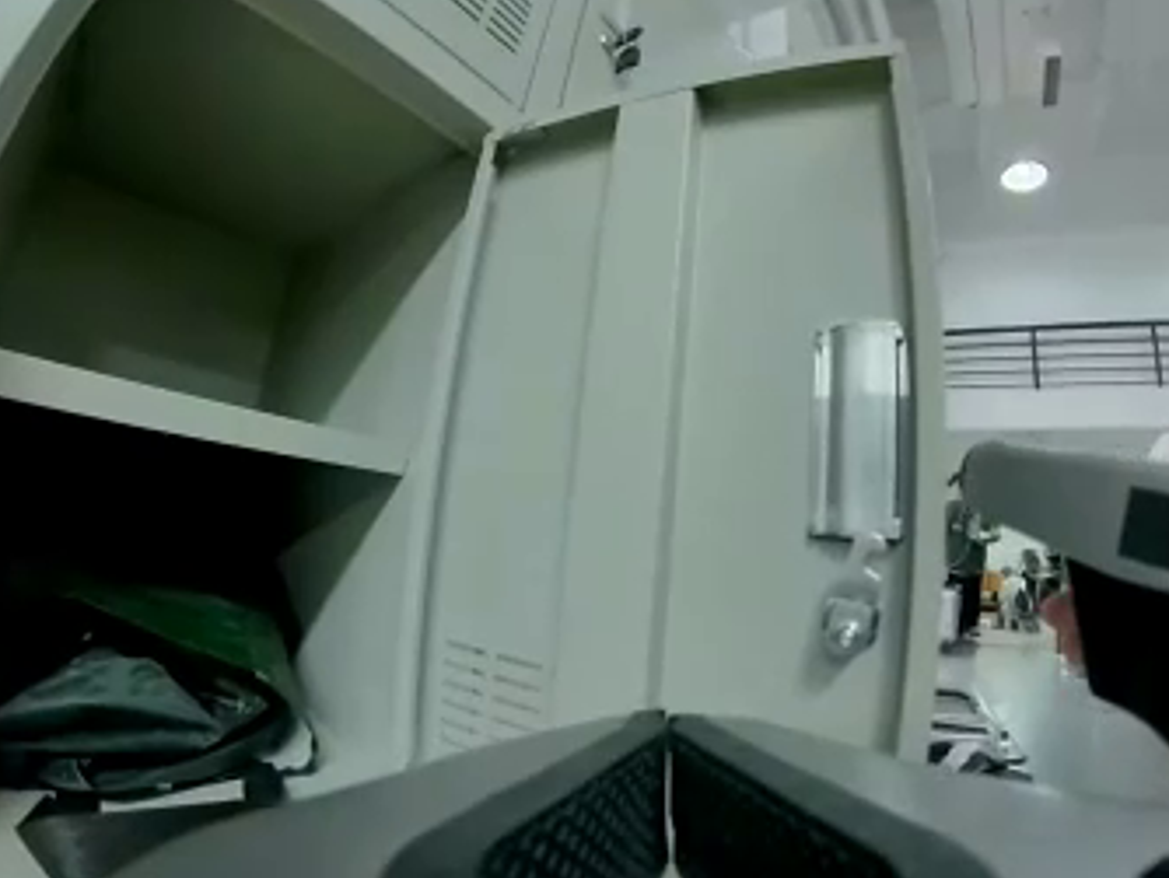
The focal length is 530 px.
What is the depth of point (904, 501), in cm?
19.2
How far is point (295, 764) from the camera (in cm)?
26.8
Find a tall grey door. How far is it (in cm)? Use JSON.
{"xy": [771, 421], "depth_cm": 22.1}
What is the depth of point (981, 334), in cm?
550.0
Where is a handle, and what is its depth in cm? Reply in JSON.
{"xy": [859, 442], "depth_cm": 20.2}
